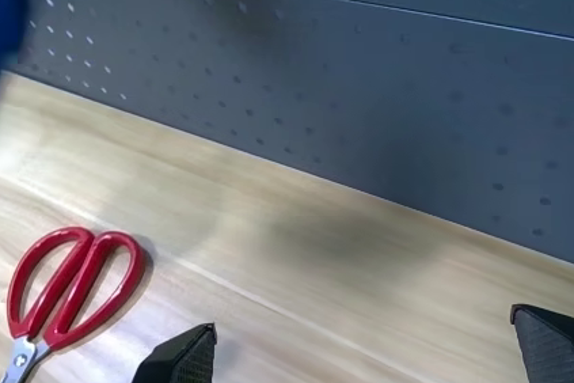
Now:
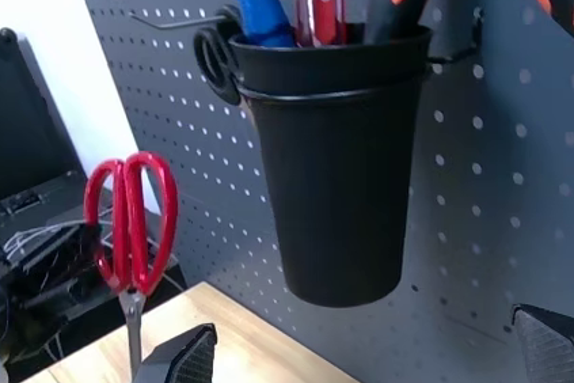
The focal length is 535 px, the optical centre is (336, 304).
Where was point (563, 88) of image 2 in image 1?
out of view
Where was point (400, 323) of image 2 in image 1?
[177, 18]
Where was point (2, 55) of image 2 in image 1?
out of view
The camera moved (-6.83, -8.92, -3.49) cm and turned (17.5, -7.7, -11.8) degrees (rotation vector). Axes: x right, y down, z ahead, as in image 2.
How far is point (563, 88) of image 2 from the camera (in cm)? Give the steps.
In image 1: out of view, so can't triangulate
Depth by eye ≈ 22.6 cm
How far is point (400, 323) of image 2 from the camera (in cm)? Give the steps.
In image 1: (177, 18)
Lens distortion: small
Corrected for the turn = (177, 18) rotated by (-17.5, 7.7, 11.8) degrees = (303, 191)
Disparity in y = 191 − 323 = -132 px
Pixels from centre = 191 − 304 = -113 px
Depth = (focal length × move down − pixels from centre × move ahead) / disparity = (535 × (-8.92) − (-113) × (-3.49)) / (-132) = (-4772.2 − 394.37) / (-132) = -5166.57 / (-132) = 39.1 cm
